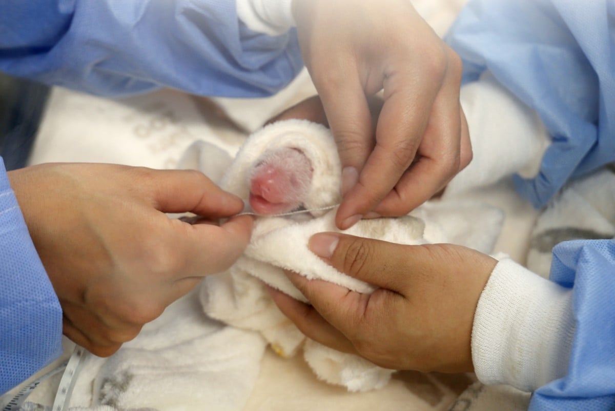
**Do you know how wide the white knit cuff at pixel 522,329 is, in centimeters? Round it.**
I'd say 7 centimeters.

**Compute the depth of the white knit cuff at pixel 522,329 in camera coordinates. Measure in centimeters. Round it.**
Depth: 41 centimeters.

